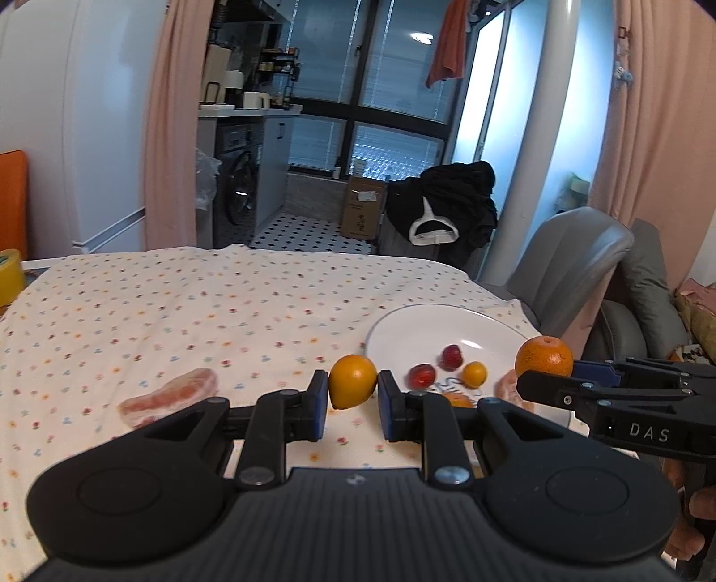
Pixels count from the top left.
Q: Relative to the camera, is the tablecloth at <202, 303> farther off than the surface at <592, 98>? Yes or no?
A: No.
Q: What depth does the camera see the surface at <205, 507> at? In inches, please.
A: 1.9 inches.
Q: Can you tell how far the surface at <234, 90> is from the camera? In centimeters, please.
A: 168.2 centimeters.
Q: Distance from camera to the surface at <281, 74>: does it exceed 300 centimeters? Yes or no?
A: No.
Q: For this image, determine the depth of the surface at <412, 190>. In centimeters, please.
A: 116.6 centimeters.
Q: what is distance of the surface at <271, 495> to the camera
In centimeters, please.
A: 5.3 centimeters.
